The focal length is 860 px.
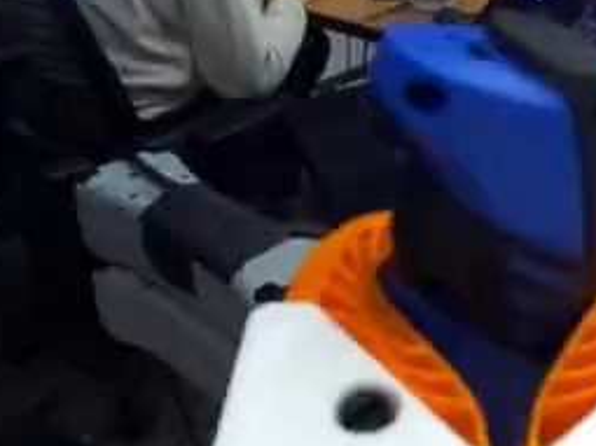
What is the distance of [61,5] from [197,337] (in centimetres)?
99.5

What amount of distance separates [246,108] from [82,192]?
1115 millimetres

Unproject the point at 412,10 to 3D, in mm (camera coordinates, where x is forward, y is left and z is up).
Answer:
(1753, -235, 444)

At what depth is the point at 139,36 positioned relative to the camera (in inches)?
60.87

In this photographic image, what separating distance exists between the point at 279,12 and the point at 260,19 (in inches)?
3.13

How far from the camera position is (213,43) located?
5.091ft

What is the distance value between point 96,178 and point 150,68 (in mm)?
1074

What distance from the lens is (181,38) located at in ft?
5.219

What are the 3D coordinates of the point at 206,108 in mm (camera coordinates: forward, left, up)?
(1665, 165, 217)

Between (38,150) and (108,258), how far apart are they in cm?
129.6

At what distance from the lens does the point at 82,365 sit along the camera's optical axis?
2.116 meters

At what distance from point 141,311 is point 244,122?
1072 mm

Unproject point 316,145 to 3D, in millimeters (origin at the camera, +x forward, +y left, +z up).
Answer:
(1065, -24, 95)

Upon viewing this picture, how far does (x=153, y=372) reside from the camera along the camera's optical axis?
6.512 ft

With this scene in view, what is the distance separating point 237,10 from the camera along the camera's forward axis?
1.526 meters

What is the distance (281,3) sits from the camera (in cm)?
166.5

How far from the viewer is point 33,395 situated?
6.732ft

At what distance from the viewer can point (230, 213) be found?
50.4 cm
